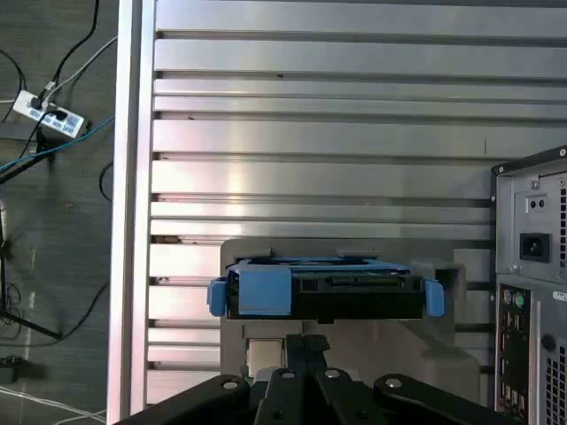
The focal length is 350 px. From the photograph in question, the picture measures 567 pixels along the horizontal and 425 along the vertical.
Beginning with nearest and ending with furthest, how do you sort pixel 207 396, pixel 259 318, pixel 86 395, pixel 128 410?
pixel 207 396 < pixel 259 318 < pixel 128 410 < pixel 86 395

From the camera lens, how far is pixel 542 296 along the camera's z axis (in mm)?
268

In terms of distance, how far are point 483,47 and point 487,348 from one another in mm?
293

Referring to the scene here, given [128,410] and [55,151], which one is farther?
[55,151]

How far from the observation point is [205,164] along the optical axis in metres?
0.339

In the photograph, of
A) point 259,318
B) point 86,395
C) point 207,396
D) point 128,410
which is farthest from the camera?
point 86,395

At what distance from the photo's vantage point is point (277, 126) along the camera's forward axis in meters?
0.340

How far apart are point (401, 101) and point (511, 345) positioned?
9.53 inches

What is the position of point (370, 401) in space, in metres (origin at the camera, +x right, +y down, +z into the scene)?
(0.025, 0.051, 0.096)

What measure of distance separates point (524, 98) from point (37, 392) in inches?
59.15

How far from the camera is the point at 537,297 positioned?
27.3 cm

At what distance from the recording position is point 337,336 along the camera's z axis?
12.70 inches

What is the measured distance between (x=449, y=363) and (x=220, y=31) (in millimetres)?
340

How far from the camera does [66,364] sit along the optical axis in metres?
1.161

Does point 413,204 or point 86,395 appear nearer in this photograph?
point 413,204

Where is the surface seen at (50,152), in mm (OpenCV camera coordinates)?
(-777, -215, 1173)

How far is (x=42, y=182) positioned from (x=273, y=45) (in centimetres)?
115.3

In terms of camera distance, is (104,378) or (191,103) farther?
(104,378)

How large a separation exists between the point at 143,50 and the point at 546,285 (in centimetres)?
40.8

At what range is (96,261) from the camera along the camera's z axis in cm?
117.2

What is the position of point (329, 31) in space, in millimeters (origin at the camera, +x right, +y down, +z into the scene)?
(47, -182, 343)

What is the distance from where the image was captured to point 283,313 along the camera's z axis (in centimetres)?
17.4

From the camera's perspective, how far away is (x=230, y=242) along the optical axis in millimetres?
327
